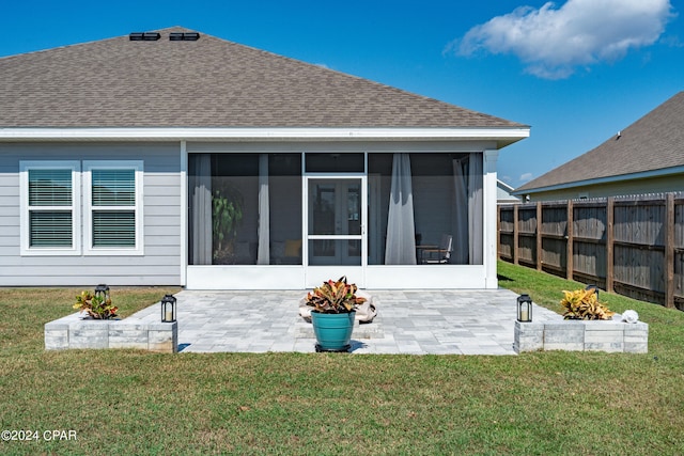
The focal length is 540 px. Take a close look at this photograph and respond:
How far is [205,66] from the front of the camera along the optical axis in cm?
1152

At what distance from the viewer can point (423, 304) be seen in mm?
7957

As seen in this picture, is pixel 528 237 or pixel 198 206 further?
pixel 528 237

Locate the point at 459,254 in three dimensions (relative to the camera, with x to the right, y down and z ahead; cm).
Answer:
(207, 47, 954)

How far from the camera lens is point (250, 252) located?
31.3ft

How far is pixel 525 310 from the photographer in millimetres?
5164

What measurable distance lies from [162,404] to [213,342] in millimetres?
1866

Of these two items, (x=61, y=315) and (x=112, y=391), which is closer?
(x=112, y=391)

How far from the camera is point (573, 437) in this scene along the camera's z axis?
327cm

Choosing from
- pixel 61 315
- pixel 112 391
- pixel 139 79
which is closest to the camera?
pixel 112 391

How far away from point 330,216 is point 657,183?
768 cm

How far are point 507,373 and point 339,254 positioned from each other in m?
5.27

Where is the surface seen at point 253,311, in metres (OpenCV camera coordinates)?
(-1.22, 1.15, 7.46)

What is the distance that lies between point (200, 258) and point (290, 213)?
1.78m

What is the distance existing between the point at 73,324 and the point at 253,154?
4966mm

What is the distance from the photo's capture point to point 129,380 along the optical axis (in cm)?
429

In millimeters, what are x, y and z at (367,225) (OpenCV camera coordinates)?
(442, -38, 9500)

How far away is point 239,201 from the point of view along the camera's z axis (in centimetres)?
956

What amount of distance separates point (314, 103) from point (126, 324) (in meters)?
5.97

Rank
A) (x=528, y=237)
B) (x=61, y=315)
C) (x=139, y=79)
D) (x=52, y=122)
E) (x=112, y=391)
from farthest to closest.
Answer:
(x=528, y=237) → (x=139, y=79) → (x=52, y=122) → (x=61, y=315) → (x=112, y=391)

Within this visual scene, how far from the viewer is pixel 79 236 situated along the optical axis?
934 centimetres

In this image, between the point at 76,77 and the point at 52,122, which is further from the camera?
the point at 76,77

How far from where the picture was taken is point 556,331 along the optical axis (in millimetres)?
5156
